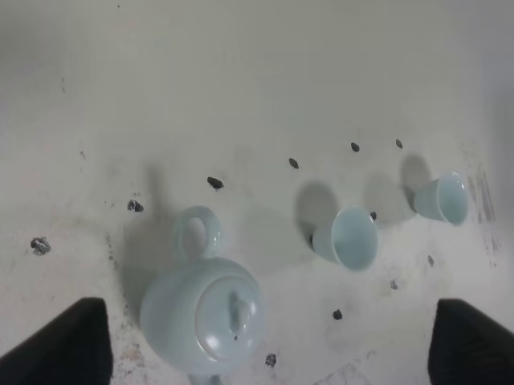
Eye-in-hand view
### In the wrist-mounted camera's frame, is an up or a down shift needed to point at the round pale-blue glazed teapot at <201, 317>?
down

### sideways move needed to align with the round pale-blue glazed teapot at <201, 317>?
3.9 centimetres to the left

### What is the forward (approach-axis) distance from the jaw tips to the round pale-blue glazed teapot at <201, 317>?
14.4 centimetres

